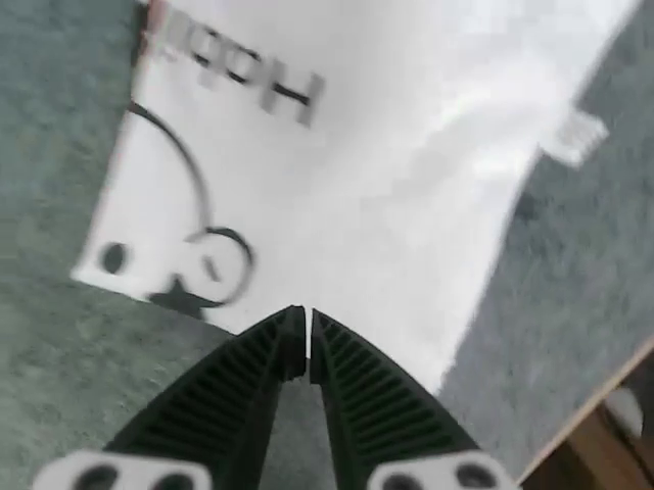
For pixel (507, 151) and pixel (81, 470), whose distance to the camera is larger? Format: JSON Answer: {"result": "pixel (507, 151)"}
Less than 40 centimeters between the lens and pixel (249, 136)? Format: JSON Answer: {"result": true}
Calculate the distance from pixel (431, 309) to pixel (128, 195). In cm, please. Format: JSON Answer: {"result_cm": 16.5}
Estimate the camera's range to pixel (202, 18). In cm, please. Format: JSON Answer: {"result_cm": 20.9}
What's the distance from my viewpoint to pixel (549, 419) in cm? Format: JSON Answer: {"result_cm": 25.1}
